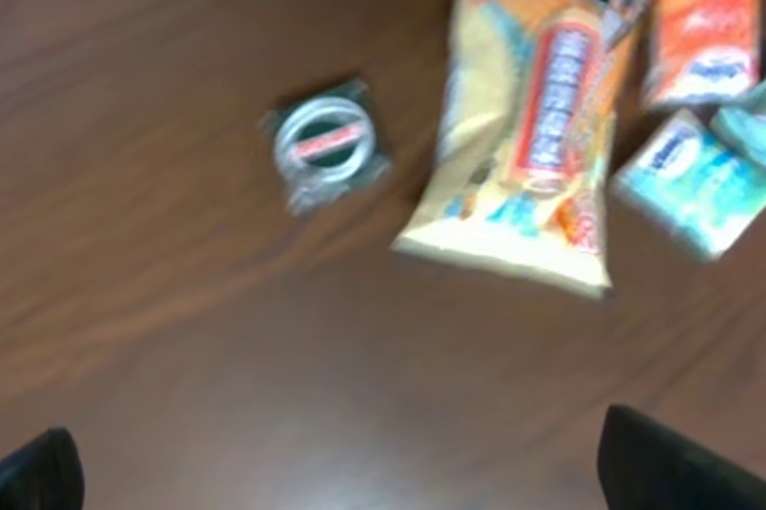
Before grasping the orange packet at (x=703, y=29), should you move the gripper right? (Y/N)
Y
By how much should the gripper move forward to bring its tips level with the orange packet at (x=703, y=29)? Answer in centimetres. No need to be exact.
about 30 cm
